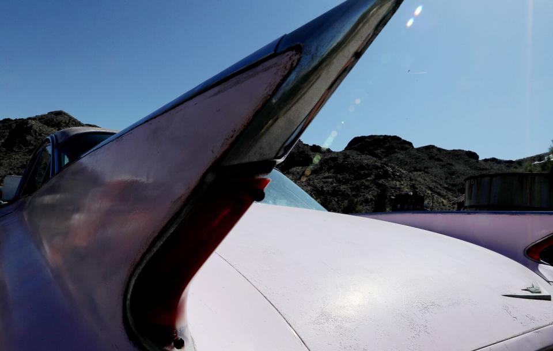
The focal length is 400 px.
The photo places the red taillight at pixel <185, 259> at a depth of 77 cm.
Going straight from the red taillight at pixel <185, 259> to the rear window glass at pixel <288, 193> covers 139 cm.
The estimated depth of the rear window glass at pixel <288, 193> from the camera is 214 cm.
